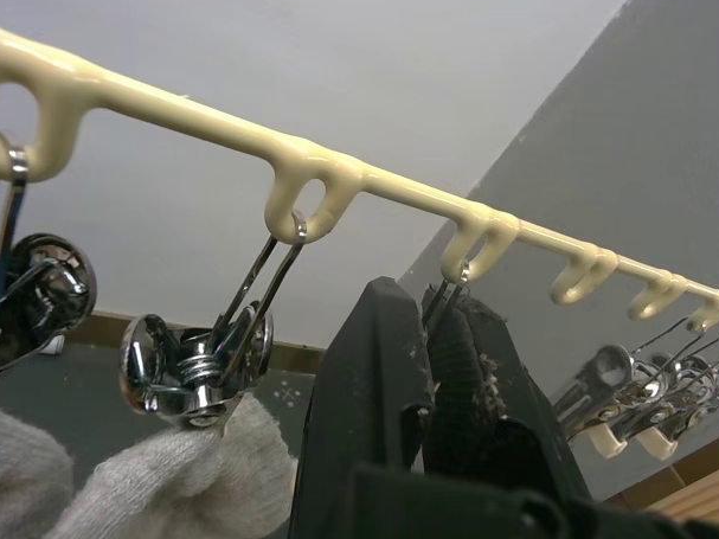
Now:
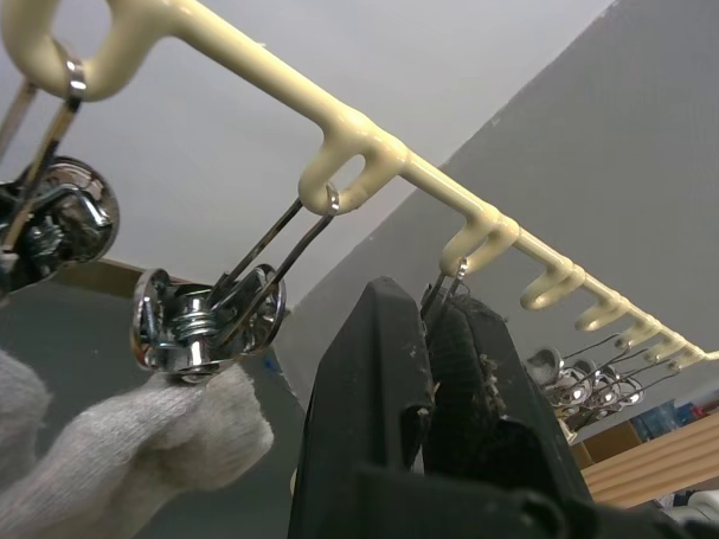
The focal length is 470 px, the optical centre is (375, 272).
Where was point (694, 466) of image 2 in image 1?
out of view
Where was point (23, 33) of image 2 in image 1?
out of view
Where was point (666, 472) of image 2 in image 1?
out of view
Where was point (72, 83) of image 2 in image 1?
moved
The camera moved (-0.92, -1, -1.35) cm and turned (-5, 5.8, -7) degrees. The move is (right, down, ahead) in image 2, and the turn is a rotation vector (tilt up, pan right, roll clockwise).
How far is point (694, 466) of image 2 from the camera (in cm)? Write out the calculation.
Match in image 1: out of view, so can't triangulate
Depth ≈ 40.1 cm
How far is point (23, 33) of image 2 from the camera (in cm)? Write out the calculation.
Match in image 1: out of view, so can't triangulate
Depth ≈ 6.9 cm
